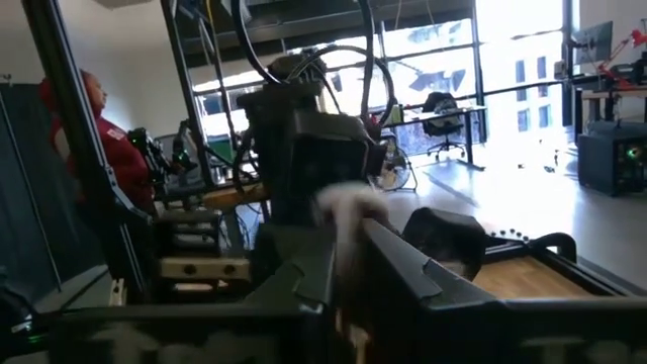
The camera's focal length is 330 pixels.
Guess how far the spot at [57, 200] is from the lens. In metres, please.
2.784 m
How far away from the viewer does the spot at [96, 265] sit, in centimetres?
307.2 cm
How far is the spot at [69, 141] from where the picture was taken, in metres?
0.514 m
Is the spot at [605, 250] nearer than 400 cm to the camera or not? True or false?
true
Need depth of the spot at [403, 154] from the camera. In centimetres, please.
439.5 cm
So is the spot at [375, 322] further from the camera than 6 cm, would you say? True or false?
true
